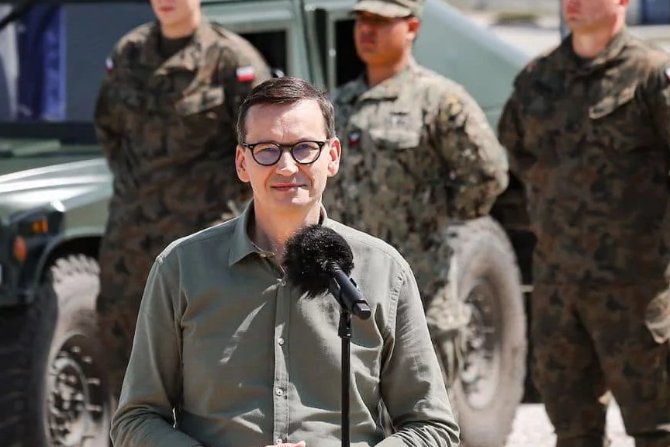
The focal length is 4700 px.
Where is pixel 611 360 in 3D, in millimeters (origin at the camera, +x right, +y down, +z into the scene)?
(788, 390, 13389)

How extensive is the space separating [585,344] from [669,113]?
0.79 metres

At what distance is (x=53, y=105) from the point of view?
1603 centimetres

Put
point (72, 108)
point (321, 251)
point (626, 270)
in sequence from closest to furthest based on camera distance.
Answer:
point (321, 251) < point (626, 270) < point (72, 108)

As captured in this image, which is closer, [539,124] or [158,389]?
[158,389]

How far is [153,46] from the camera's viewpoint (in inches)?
575

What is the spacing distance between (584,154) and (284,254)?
241 inches

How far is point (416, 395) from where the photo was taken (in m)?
7.60

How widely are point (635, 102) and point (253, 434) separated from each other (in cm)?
598

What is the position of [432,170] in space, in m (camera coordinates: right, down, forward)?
(0.29, -0.16, 14.20)

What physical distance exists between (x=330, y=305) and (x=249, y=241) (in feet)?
0.57

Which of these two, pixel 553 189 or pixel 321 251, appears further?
pixel 553 189

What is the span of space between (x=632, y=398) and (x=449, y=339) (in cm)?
88

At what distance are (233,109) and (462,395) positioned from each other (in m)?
3.67

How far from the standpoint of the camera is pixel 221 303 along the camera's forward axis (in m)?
7.48

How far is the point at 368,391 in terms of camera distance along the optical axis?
7.55 metres

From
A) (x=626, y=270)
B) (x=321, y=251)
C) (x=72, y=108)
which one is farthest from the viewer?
(x=72, y=108)

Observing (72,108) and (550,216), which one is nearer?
(550,216)

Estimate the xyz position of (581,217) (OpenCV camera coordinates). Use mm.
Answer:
(702, -17, 13345)

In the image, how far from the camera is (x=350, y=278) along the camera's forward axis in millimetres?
7220

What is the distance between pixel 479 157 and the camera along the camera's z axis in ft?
46.3

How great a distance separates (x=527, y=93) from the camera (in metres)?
13.6

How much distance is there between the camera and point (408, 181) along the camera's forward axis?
14.1m
